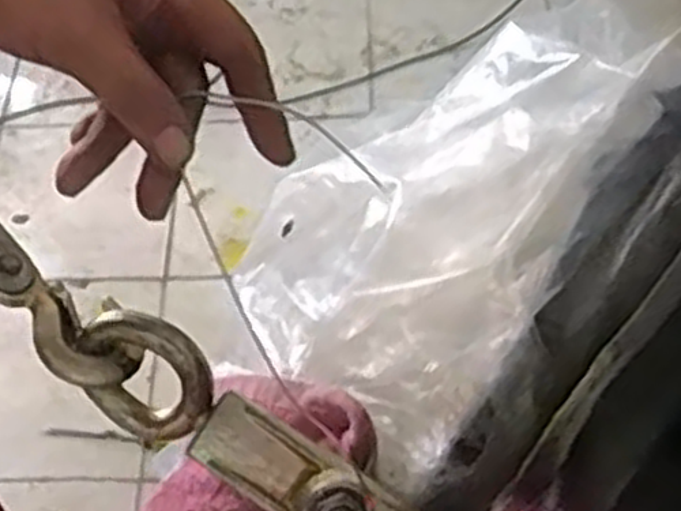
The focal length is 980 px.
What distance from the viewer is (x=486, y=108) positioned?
1.947ft

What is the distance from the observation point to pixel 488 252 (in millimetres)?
506

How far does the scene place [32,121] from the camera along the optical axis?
1612 millimetres

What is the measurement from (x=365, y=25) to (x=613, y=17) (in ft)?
4.111

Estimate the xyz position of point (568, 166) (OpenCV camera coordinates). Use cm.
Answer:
(12.0, -4.7, 52.4)

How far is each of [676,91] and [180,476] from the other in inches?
13.30

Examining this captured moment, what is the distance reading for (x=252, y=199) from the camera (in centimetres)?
152.6

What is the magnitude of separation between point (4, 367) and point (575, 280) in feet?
3.571

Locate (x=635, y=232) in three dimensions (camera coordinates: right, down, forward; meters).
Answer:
(0.151, -0.012, 0.515)

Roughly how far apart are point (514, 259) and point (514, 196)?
40mm

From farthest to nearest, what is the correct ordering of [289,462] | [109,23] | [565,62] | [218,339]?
[218,339] > [565,62] > [289,462] > [109,23]

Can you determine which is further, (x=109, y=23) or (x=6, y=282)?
(x=6, y=282)

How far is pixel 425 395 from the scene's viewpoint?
523mm

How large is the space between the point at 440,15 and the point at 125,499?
3.456ft

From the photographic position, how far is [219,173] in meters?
1.541

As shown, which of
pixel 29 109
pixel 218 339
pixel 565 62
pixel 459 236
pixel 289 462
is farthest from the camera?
pixel 29 109

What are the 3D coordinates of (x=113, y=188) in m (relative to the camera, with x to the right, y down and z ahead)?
(-0.355, -0.105, 1.517)

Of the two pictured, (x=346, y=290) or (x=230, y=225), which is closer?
(x=346, y=290)

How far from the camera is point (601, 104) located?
55.2 centimetres

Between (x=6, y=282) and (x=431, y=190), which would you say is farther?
(x=431, y=190)

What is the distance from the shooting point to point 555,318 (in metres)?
0.507

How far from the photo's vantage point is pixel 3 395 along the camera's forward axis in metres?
1.375

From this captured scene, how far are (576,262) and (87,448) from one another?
3.052 feet
